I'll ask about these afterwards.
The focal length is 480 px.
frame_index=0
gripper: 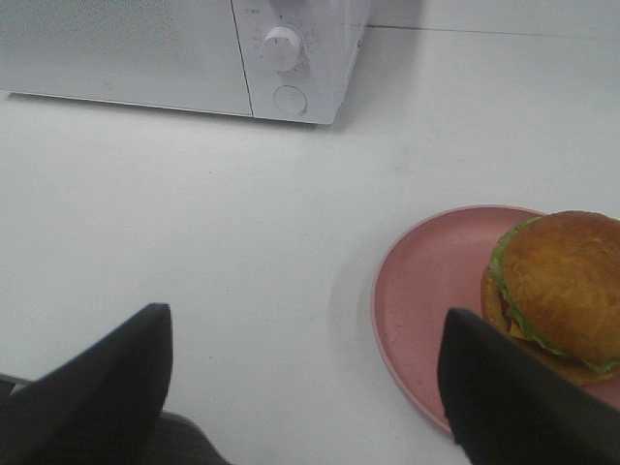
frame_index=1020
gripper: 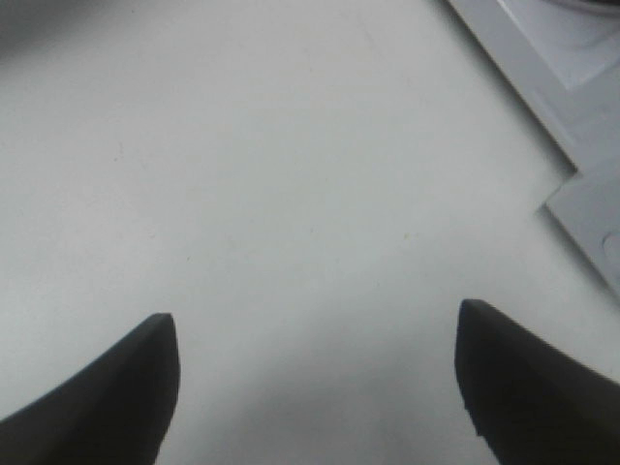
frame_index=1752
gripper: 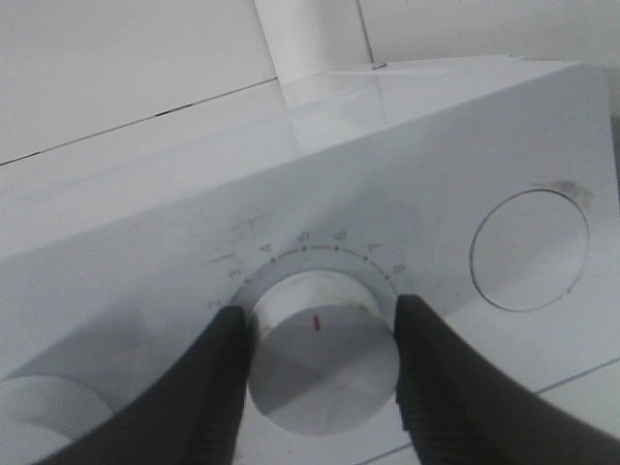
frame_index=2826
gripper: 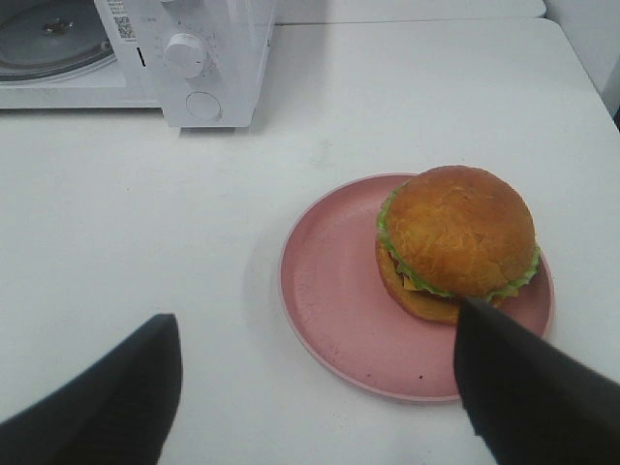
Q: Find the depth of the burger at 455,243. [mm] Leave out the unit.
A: 324
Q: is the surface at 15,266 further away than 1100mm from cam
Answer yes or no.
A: no
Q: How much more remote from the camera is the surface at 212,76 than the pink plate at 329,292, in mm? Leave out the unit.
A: 73
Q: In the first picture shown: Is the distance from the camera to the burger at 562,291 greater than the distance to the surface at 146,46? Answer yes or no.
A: no
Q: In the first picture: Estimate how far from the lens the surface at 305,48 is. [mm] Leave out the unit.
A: 465
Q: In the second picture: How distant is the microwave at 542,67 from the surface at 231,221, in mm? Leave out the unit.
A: 173
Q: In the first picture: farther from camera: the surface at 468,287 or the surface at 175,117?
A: surface at 175,117
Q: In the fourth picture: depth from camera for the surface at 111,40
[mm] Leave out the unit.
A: 460
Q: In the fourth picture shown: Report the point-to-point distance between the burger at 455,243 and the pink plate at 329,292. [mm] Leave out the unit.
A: 126
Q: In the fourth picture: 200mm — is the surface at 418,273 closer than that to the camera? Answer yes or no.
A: no
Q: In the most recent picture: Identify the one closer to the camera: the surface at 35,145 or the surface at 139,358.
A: surface at 139,358
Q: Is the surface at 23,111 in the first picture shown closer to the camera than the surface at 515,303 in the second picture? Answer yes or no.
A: no
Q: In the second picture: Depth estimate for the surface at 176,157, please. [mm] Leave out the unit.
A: 253
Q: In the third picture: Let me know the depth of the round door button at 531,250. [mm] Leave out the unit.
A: 135
